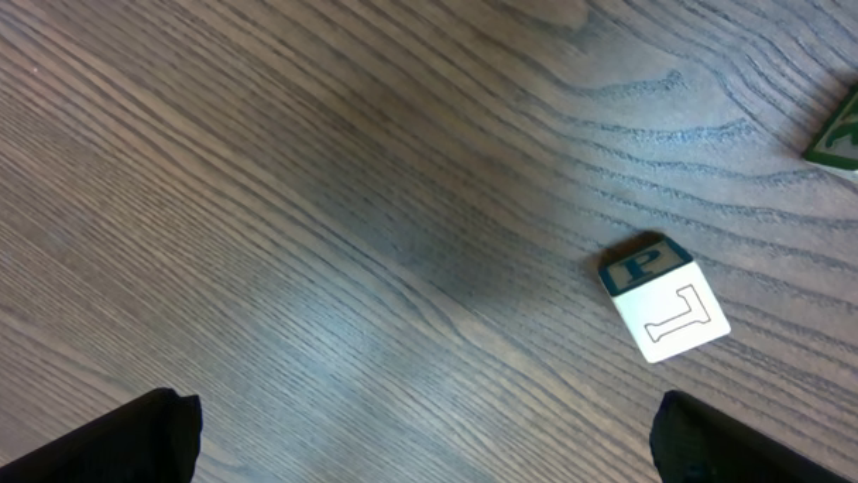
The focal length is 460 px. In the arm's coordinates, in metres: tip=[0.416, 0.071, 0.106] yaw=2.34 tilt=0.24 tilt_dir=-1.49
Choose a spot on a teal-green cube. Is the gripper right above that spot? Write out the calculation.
Teal-green cube: pixel (831, 154)
Going straight down, the gripper lands at: (453, 257)
Gap right in the picture ≈ 0.122 m
Gap up in the picture ≈ 0.049 m
Picture right, in the arm's axes = (cos(yaw), sin(yaw)) = (cos(2.34), sin(2.34)) = (-0.696, 0.718)
Picture up, in the arm's axes = (-sin(yaw), cos(yaw)) = (-0.718, -0.696)
Move = gap right * picture right + gap up * picture up = 0.122 * (-0.696, 0.718) + 0.049 * (-0.718, -0.696) = (-0.120, 0.053) m
Goal = tip + move = (0.416, 0.071) + (-0.120, 0.053) = (0.296, 0.124) m
Length of the move = sqrt((-0.120)^2 + 0.053^2) = 0.131 m
Lined up (within 0.02 m)? 0.131 >= 0.02, so no
